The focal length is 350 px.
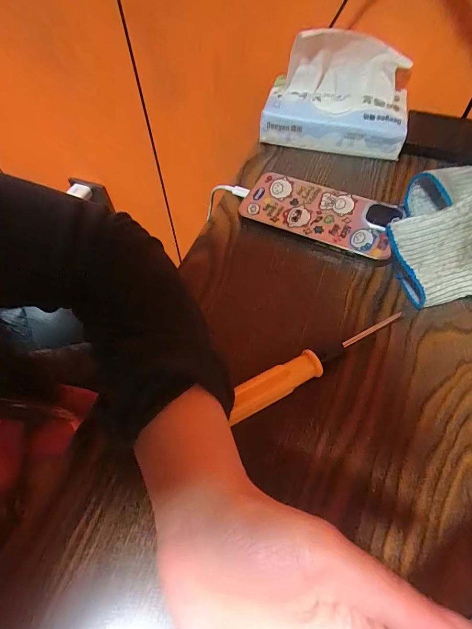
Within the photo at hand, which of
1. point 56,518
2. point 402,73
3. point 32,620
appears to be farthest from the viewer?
point 402,73

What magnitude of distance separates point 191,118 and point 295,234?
0.14 meters

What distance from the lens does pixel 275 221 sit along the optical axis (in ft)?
1.03

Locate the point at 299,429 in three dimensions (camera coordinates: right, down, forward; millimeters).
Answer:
(42, 76, 231)

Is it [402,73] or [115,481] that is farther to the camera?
[402,73]

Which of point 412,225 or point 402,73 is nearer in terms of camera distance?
point 412,225

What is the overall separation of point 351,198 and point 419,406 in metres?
0.19

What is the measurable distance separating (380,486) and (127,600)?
0.15 m

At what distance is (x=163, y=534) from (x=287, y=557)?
0.06 metres

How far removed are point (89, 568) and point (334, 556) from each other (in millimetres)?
147

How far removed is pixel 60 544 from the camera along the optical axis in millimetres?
202

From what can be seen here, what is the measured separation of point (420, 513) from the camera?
0.20 meters

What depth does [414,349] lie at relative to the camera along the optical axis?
0.26 m

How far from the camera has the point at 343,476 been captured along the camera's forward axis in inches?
8.41

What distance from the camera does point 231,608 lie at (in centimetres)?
13.7

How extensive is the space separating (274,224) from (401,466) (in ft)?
0.70

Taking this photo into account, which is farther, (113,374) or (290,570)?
(113,374)

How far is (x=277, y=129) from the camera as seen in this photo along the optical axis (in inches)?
14.28

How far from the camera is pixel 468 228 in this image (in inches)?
9.70

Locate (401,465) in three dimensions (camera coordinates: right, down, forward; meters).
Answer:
(0.102, 0.093, 0.216)

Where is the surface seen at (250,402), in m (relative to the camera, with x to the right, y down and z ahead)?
(0.009, 0.057, 0.227)

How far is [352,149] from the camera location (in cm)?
35.7

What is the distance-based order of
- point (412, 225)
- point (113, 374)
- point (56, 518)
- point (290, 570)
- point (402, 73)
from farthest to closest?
point (402, 73) > point (113, 374) > point (412, 225) > point (56, 518) > point (290, 570)
